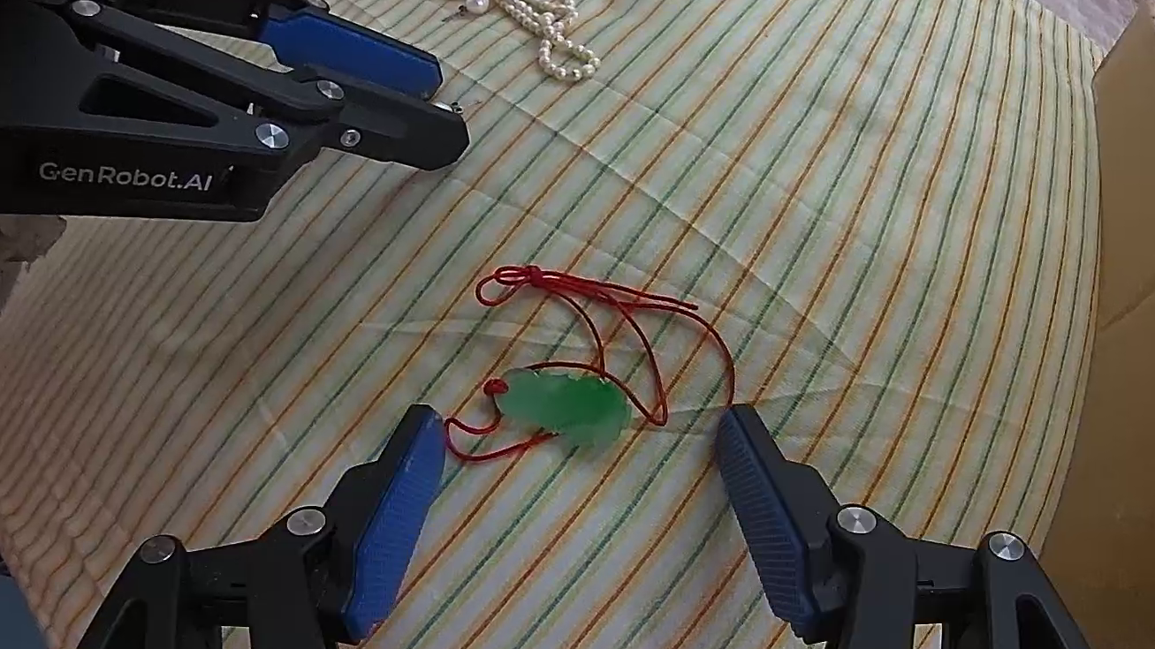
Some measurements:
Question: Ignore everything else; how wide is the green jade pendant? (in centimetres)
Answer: 1.5

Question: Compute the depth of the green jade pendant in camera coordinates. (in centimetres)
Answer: 12.2

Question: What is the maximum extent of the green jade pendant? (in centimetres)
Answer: 3.2

